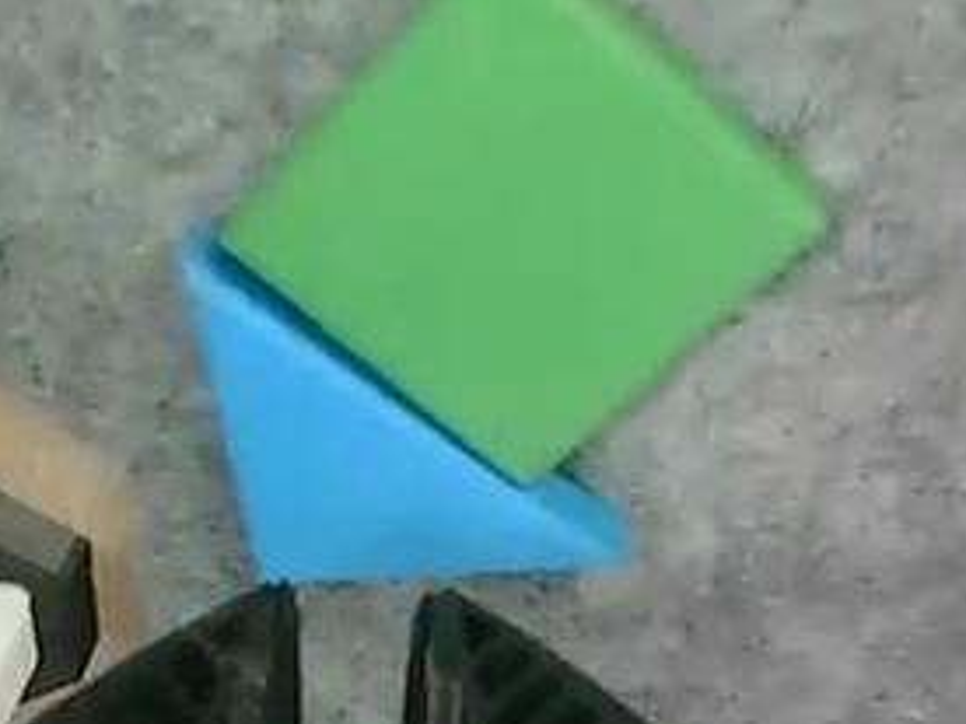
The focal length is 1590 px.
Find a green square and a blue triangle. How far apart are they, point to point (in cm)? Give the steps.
Green square: at (530, 208), depth ≈ 12.7 cm
Blue triangle: at (358, 491), depth ≈ 14.2 cm
Offset across the image ≈ 2.8 cm
Depth offset = 14.2 − 12.7 = 1.5 cm
Distance = √(offset across the image² + depth offset²) = √(2.8² + 1.5²) = 3.2 cm
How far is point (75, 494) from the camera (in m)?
0.15
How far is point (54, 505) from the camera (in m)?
0.16
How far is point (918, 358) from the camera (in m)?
0.14
